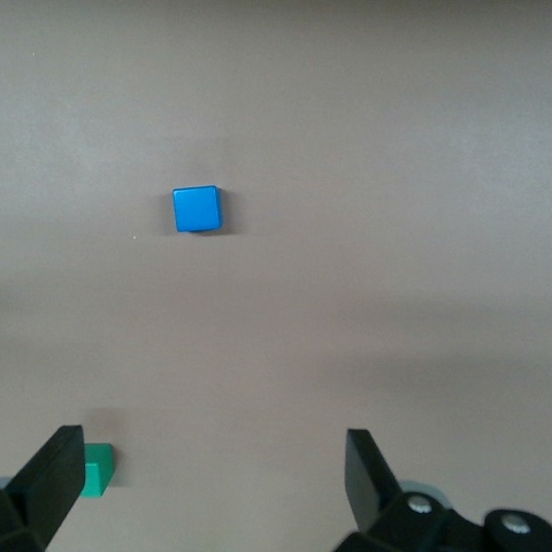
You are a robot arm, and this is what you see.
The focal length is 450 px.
Quick one: is the blue cube @ (197, 207) under 2 centimetres wide?
=> nope
What's the distance to the blue cube @ (197, 207) from the camera position? Tell me briefly.
=> Estimated at 51.1 centimetres.
Between the green cube @ (99, 469) and the blue cube @ (197, 207), how far is it? Tell me briefly.
=> Straight line: 36.6 centimetres.
